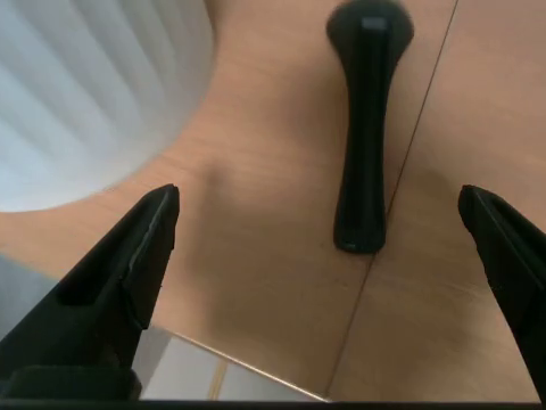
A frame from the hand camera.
1. How far does pixel (385, 349) sit from the black utensil seen at (364, 137)?
The distance separating the black utensil seen at (364, 137) and pixel (385, 349) is roughly 0.107 metres.
2. I need to know if the black utensil seen at (364, 137) is closer than 0.34 metres to the camera. (yes/no)
yes
3. Which is the closer of the two, pixel (403, 231) or pixel (433, 370)?
In this photo, of pixel (403, 231) and pixel (433, 370), the one closer to the camera is pixel (433, 370).
4. depth of pixel (385, 349)
Looking through the camera, pixel (385, 349) is about 0.164 metres away.
5. how far away is pixel (350, 138) from the camera in this shot
From the lens, pixel (350, 138) is about 0.200 metres away.
6. camera to pixel (245, 146) distance pls
The image puts pixel (245, 146) at a depth of 0.214 metres.
7. What's the depth to pixel (336, 289)?
Pixel (336, 289) has a depth from the camera of 0.175 metres.
8. Can you measure pixel (350, 138) to pixel (403, 231)?
The straight-line distance between pixel (350, 138) and pixel (403, 231) is 0.057 metres.
